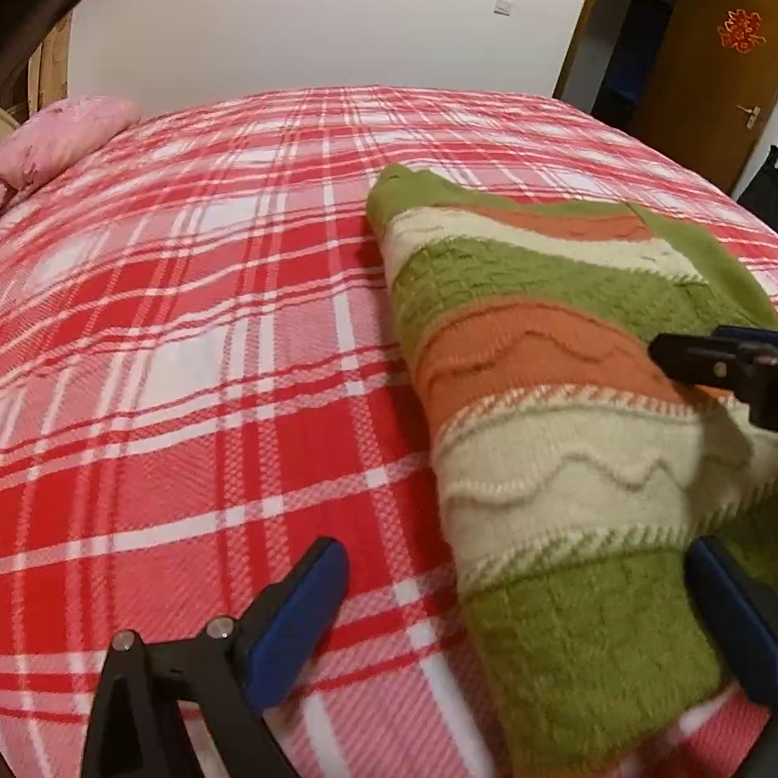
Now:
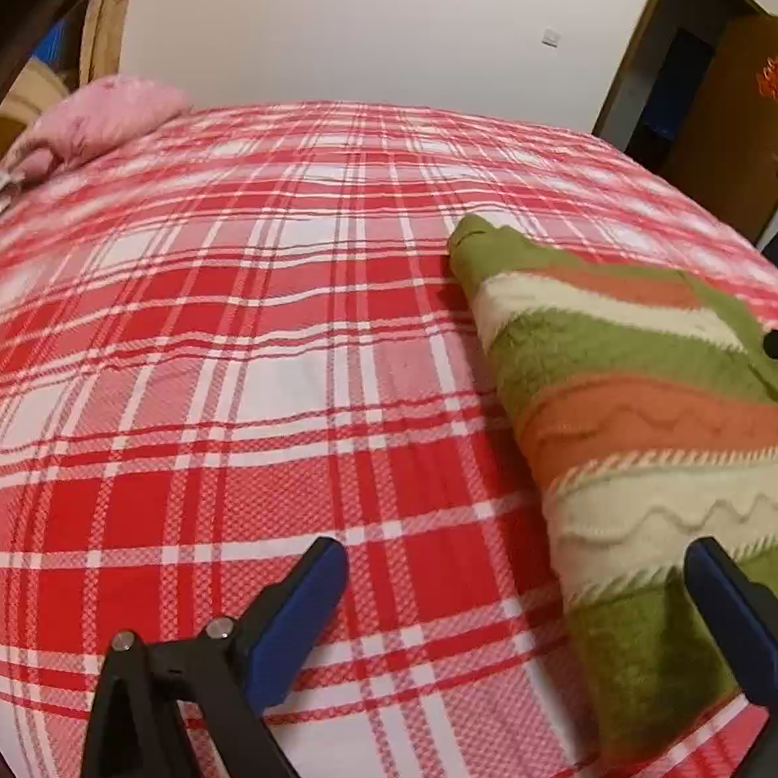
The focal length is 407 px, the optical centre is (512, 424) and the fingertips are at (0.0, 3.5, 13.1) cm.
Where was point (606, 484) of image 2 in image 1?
[505, 425]
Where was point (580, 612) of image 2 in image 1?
[473, 598]
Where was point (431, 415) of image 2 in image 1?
[326, 377]
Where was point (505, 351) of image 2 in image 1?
[405, 288]
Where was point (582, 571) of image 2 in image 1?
[476, 542]
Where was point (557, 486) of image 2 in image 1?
[445, 433]
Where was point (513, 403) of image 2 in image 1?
[408, 344]
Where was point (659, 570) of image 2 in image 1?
[583, 540]
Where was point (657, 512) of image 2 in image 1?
[577, 461]
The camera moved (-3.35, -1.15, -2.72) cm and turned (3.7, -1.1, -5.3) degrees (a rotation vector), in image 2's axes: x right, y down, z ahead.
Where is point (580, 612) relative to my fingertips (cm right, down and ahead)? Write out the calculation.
Match in image 1: (473, 598)
Lens distortion: too large to triangulate
Depth ≈ 11.2 cm
Right of the camera ≈ 2.0 cm
Down from the camera ≈ 5.7 cm
From the fingertips = (right, down, depth) - fingertips = (2.0, 5.7, 11.2) - (0.0, 3.5, 13.1) = (2.0, 2.2, -1.9) cm
Between the fingers? maybe
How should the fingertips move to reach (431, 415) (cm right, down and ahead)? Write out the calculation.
Match in image 1: (326, 377)
Lens distortion: too large to triangulate
Depth ≈ 17.9 cm
Right of the camera = (x - centre x) * depth / focal length = (431 - 512) * 17.9 / 407 = -3.6 cm
Down from the camera = (y - centre y) * depth / focal length = (415 - 424) * 17.9 / 407 = -0.4 cm
From the fingertips = (right, down, depth) - fingertips = (-3.6, -0.4, 17.9) - (0.0, 3.5, 13.1) = (-3.6, -3.9, 4.8) cm
Between the fingers? no
